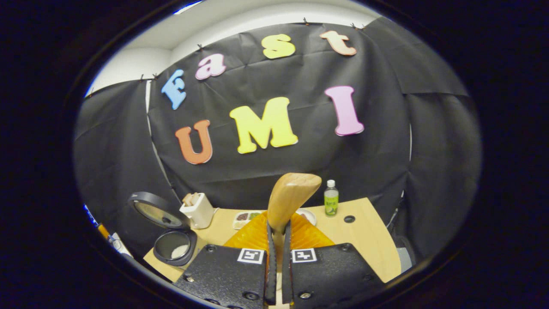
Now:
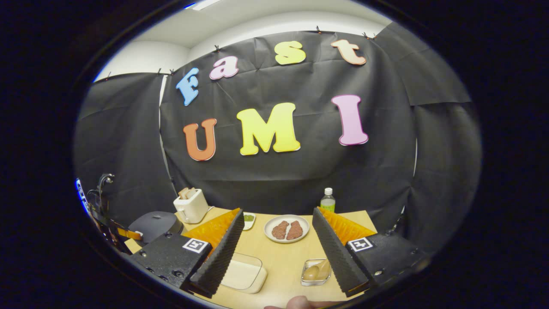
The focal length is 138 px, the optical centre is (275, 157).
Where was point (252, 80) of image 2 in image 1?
[241, 77]
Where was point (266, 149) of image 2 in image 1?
[264, 145]
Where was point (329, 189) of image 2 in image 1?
[332, 182]
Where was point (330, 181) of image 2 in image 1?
[330, 170]
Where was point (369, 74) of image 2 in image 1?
[360, 64]
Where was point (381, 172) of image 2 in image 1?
[378, 159]
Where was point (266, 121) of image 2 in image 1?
[260, 117]
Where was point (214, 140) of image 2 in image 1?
[210, 141]
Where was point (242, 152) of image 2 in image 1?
[239, 150]
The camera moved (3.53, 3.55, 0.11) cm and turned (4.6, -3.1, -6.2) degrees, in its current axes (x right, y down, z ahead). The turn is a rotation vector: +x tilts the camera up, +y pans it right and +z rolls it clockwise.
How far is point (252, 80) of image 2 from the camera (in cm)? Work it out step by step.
Same point in image 1: (241, 77)
Lens distortion: too large to triangulate
Depth ≈ 74.3 cm
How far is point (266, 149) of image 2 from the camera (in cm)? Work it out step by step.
Same point in image 1: (264, 145)
Lens distortion: small
Corrected for the turn = (264, 145) rotated by (-4.6, 3.1, 6.2) degrees = (272, 155)
Disparity in x = 272 − 266 = 6 px, too small to triangulate
Depth ≈ 78.4 cm
